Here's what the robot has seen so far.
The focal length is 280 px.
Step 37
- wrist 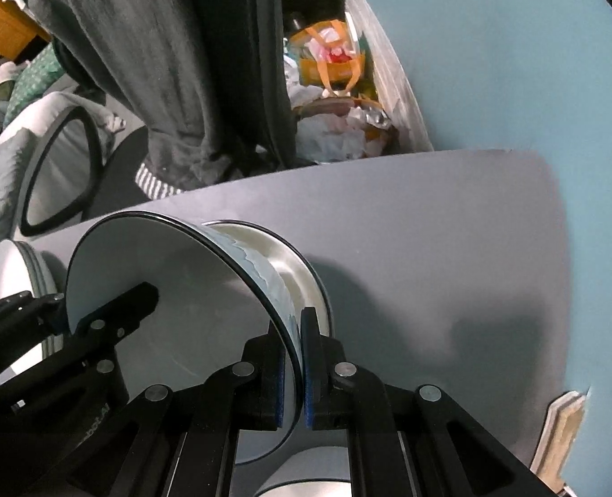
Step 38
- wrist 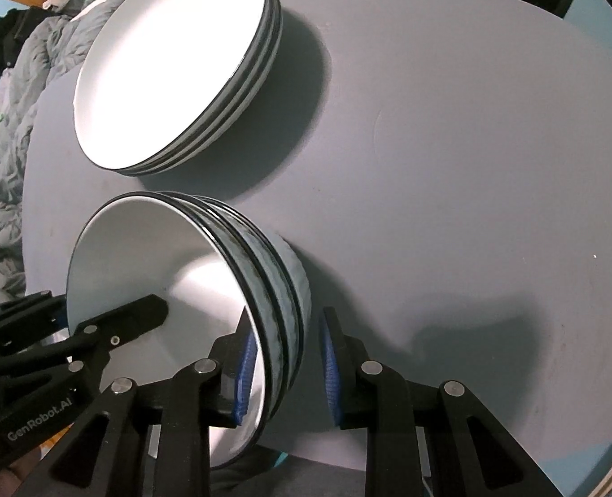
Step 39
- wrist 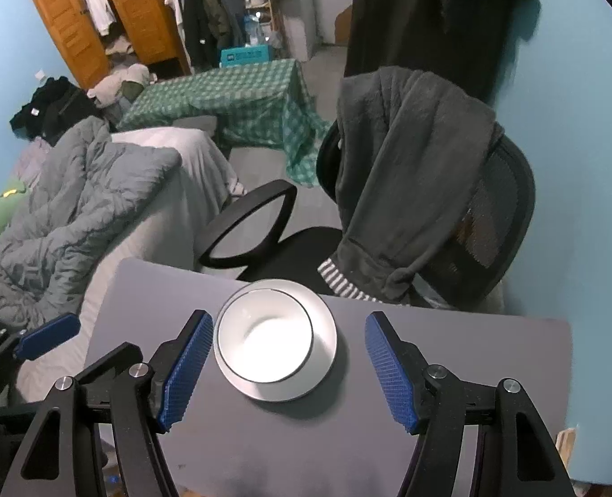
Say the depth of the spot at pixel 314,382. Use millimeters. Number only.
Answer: 326
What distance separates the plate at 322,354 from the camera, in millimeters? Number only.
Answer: 342
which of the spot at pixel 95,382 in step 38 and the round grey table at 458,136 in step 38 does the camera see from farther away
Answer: round grey table at 458,136 in step 38
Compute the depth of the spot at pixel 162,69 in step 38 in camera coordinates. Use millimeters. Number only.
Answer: 162
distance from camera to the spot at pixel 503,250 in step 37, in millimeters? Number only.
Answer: 175
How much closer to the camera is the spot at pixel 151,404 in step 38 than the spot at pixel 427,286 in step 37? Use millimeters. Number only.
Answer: 122
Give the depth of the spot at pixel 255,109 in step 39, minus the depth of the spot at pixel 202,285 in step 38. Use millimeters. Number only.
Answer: 1179
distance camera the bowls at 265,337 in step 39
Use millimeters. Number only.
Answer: 303
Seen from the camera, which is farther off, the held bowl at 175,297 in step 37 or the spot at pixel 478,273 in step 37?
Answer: spot at pixel 478,273 in step 37
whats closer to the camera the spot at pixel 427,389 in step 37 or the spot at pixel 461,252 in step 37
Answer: spot at pixel 427,389 in step 37
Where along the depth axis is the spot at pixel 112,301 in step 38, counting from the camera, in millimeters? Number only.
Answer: 122
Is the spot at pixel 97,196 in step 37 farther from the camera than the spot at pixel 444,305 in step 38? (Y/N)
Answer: Y.
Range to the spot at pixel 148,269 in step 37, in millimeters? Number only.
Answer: 124
